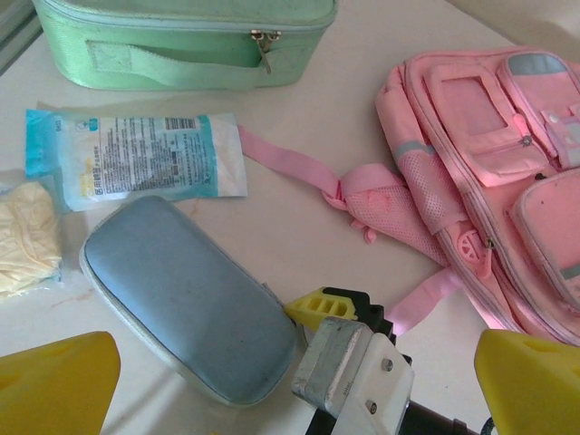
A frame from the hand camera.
Looking at this photo, would you say the pouch at (x=187, y=294) is nearer to the camera than pixel (x=490, y=240)? -> Yes.
Find the depth of pixel (x=522, y=191). -> About 36.1 cm from the camera.
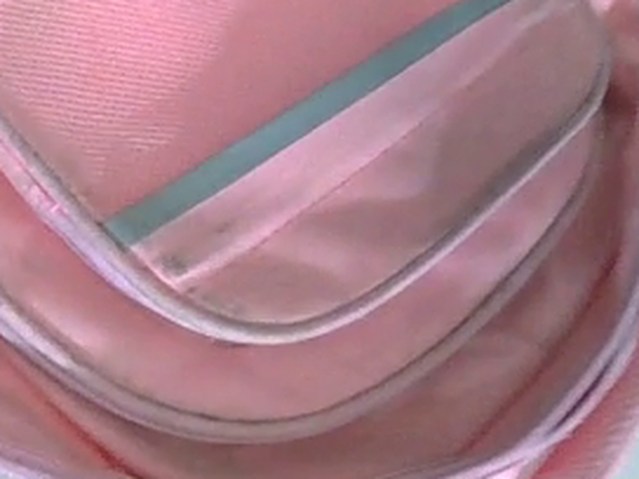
Looking at this photo, would you say pixel (x=520, y=125) is nearer to the camera than pixel (x=294, y=153)? -> No.
Find the depth of pixel (x=212, y=90). -> About 26.9 cm from the camera.
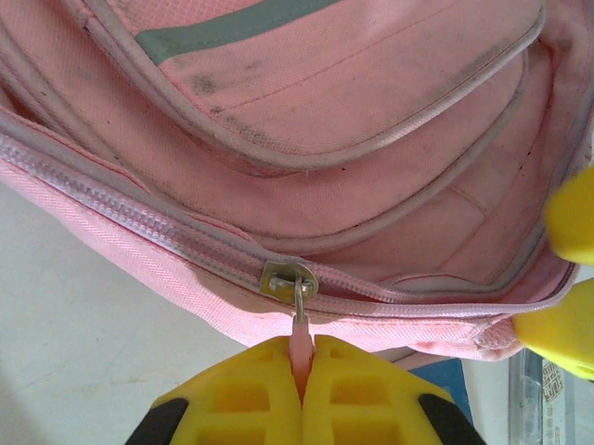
Looking at this photo, would you say pixel (x=380, y=171) is nearer to the camera than the zip slider at (x=289, y=280)? -> No.
Find the depth of pixel (x=343, y=292). -> About 9.7 cm from the camera.
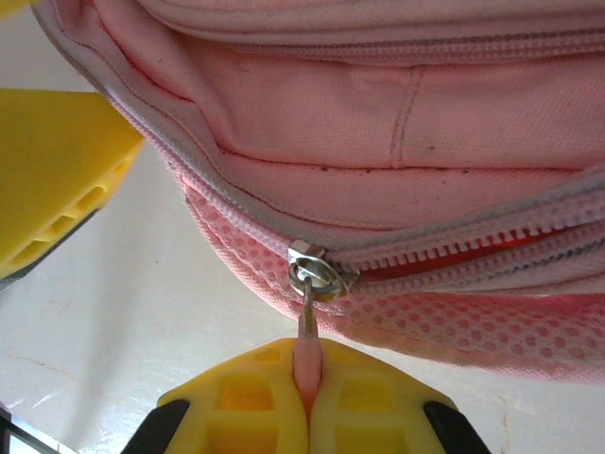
Looking at this photo, would you say pixel (x=185, y=373) is nearer to the camera than the metal slider at (x=313, y=272)? -> No.
Find the depth of pixel (x=31, y=38). -> About 23.2 cm from the camera.
